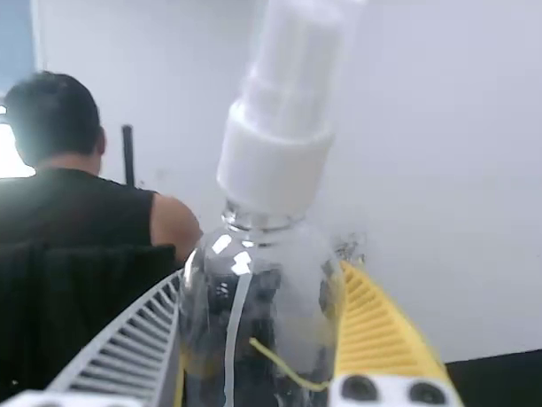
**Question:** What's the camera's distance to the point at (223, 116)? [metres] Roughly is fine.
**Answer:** 1.9 m

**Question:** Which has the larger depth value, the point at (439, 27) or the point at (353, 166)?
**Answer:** the point at (353, 166)

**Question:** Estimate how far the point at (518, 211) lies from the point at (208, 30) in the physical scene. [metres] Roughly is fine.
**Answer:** 1.5 m

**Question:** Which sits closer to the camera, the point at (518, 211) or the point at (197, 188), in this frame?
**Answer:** the point at (518, 211)

